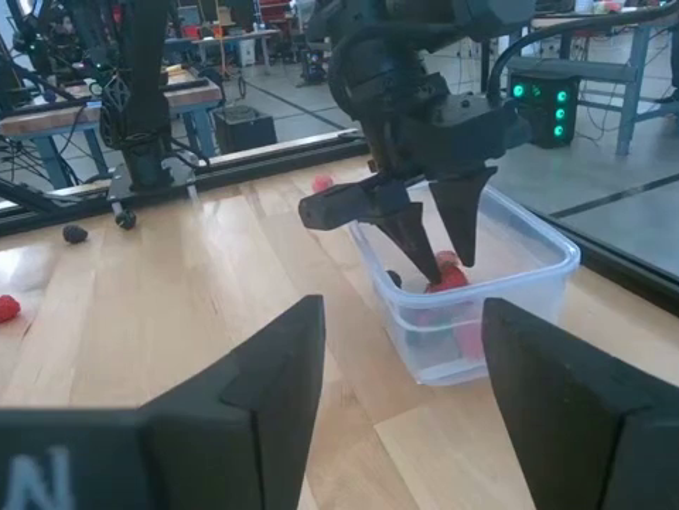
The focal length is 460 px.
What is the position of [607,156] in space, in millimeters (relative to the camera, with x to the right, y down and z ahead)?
(1849, -678, 3071)

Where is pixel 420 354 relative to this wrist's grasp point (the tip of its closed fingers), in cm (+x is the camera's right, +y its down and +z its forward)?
(3.4, 4.2, 16.6)

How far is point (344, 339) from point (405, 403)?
0.267 ft

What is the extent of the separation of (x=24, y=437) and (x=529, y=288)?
0.263 metres

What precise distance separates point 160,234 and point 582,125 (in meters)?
3.882

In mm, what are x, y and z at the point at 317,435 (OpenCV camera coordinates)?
(-13, 111, 283)

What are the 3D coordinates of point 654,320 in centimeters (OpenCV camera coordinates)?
(23.5, 4.9, 33.0)

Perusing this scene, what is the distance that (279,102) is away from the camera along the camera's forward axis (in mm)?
4306

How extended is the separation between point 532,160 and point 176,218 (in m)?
3.054

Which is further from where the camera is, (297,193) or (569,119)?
(569,119)

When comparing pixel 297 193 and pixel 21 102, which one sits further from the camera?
pixel 21 102

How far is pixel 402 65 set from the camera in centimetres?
30.6

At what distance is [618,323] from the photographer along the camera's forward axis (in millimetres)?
334

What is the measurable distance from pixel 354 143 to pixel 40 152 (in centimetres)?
162.5

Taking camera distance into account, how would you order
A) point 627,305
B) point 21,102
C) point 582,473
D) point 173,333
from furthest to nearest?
point 21,102
point 173,333
point 627,305
point 582,473

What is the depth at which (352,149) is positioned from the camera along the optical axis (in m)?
0.792

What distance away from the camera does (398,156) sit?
322 millimetres

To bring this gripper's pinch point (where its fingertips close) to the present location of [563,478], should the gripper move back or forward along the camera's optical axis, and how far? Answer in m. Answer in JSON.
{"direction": "back", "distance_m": 0.039}

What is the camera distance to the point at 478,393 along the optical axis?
0.295m

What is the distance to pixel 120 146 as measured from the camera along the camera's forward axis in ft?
2.136

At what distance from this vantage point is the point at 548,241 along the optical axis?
0.305 metres

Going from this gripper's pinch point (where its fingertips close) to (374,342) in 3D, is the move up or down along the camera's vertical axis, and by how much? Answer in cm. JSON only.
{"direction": "down", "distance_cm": 4.8}

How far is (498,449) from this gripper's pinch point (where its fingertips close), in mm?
189

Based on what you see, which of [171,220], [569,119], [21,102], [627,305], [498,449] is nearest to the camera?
[498,449]

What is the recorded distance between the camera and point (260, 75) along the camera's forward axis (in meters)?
4.850

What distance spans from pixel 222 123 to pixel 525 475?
109.81 inches

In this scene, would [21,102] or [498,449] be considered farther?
[21,102]
